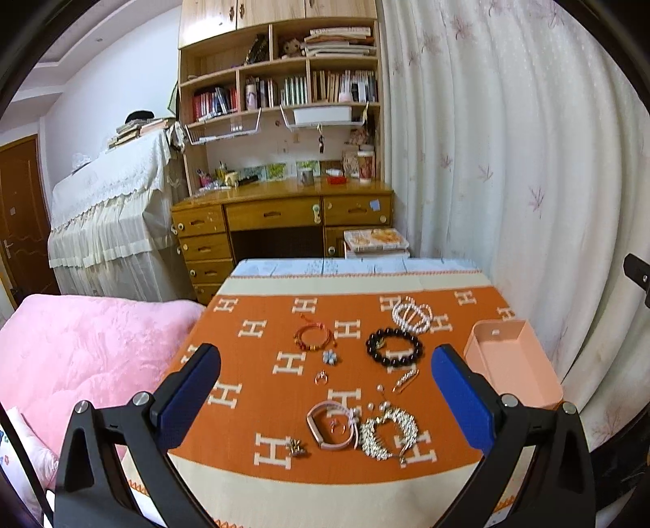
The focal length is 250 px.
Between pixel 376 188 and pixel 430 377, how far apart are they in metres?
1.014

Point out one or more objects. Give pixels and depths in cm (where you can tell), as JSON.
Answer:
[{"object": "wooden desk", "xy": [280, 215], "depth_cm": 118.7}, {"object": "red cord bracelet", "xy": [312, 337]}, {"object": "pink band", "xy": [330, 424]}, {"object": "pearl bracelet", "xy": [411, 315]}, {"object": "pink quilt", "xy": [81, 353]}, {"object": "blue flower clip", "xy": [330, 357], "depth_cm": 36.5}]

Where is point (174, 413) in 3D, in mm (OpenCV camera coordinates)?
(-50, 46, 63)

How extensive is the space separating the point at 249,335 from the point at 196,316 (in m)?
0.389

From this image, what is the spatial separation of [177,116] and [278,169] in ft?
2.577

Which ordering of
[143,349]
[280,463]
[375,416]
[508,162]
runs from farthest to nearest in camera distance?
[143,349]
[508,162]
[375,416]
[280,463]

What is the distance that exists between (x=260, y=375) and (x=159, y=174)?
136.8 cm

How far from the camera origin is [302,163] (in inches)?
60.76

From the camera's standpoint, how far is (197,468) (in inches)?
8.31

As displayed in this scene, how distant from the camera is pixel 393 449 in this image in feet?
0.785

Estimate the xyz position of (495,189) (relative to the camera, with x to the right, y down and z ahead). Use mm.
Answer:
(449, -226, 514)

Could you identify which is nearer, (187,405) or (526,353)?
(187,405)

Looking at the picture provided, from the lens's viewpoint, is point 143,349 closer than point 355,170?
Yes

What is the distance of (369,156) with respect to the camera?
121.7 cm

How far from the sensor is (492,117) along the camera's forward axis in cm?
40.3

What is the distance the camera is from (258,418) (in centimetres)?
28.7

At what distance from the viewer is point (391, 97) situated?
3.108 feet

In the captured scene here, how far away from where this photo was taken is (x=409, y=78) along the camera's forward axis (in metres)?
0.716
